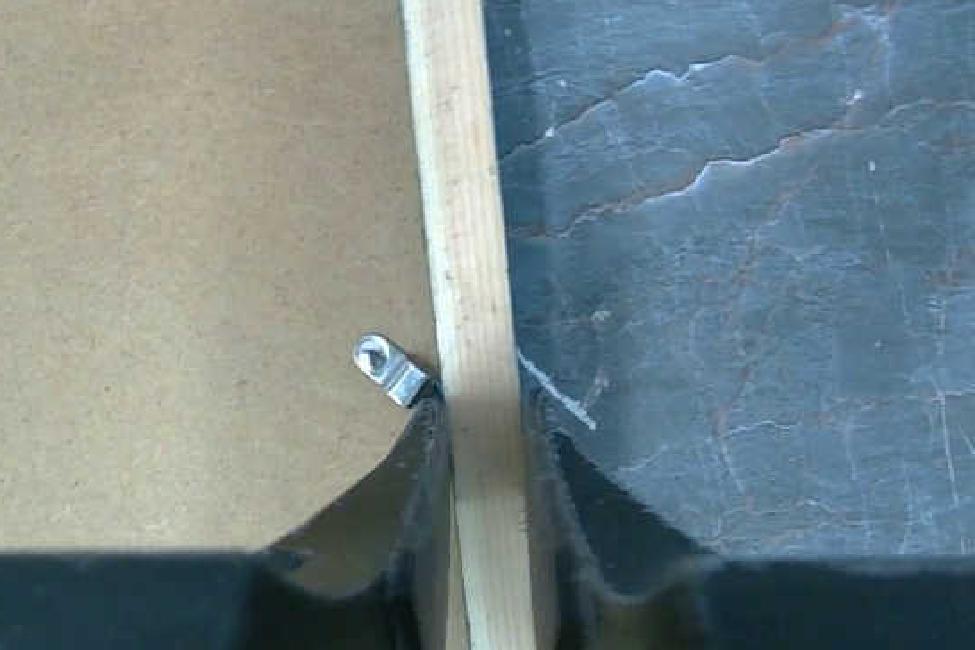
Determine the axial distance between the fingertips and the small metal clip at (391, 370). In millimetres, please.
13 millimetres.
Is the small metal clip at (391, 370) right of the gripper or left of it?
Left.
